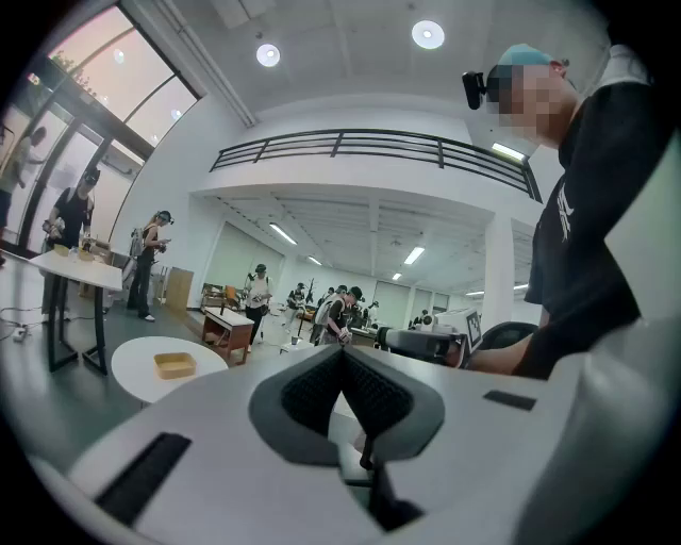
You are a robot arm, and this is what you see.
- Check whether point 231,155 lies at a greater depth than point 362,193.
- Yes.
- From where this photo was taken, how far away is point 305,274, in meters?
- 5.56 m.
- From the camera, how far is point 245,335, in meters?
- 1.86 m.
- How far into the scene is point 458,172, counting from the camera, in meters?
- Close to 1.57 m.
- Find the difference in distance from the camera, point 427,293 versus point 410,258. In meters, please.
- 1.73 m, approximately.
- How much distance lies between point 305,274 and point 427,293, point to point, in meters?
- Around 4.24 m.
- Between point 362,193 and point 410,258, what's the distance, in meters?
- Straight line: 2.03 m.
